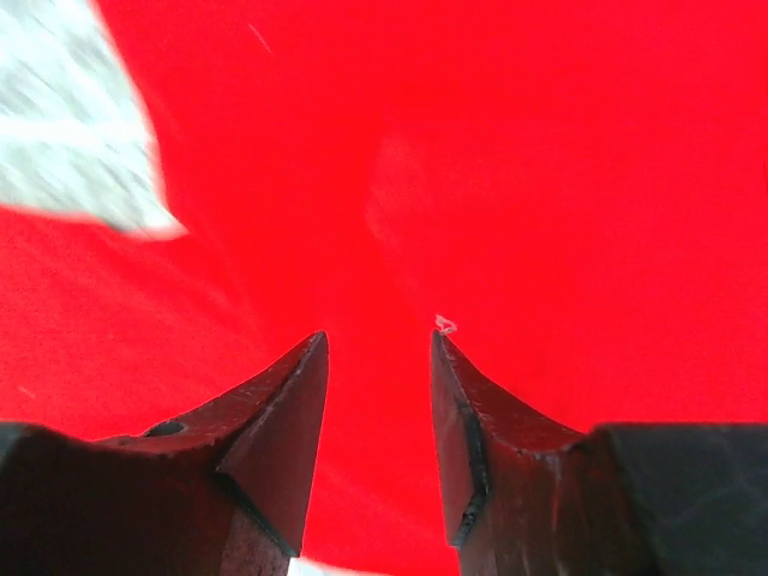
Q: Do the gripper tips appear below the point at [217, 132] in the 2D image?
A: Yes.
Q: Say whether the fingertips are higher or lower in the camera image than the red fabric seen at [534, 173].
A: The fingertips are lower in the camera image.
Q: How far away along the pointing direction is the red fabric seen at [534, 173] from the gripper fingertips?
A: Around 8.0 centimeters to go.
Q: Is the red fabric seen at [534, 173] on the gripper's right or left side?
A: Easy: right.
